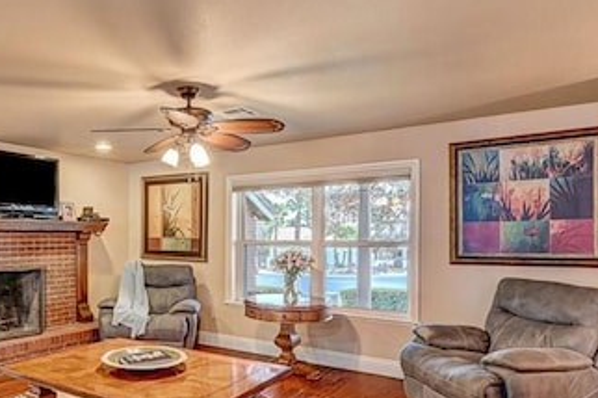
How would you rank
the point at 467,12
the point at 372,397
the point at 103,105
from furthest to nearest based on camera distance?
1. the point at 372,397
2. the point at 103,105
3. the point at 467,12

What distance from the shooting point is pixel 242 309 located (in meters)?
5.53

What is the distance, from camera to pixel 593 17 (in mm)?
2680

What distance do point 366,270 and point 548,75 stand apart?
2.31m

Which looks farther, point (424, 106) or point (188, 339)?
point (188, 339)

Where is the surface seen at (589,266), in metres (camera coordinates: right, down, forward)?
(2.12, 0.55, 4.30)

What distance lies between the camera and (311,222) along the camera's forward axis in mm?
5331

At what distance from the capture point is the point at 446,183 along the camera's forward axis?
15.6 feet

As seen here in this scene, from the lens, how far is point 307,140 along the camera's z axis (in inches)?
207

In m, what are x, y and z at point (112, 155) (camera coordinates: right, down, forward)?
(-2.33, -0.54, 5.71)

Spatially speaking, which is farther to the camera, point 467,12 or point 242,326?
point 242,326

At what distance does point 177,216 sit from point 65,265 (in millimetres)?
1496

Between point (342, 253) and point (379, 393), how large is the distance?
1.47 metres

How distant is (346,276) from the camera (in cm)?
516

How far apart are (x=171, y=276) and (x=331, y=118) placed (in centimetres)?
263

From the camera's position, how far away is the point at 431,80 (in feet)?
11.5

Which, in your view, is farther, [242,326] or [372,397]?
[242,326]

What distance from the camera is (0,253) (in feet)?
14.6

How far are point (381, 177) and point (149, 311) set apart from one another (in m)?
2.81

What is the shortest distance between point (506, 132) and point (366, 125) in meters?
1.08

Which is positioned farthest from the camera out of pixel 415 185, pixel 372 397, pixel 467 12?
pixel 415 185

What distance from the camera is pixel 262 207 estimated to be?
5607mm

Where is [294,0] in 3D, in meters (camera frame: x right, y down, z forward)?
(-0.05, -0.84, 2.20)
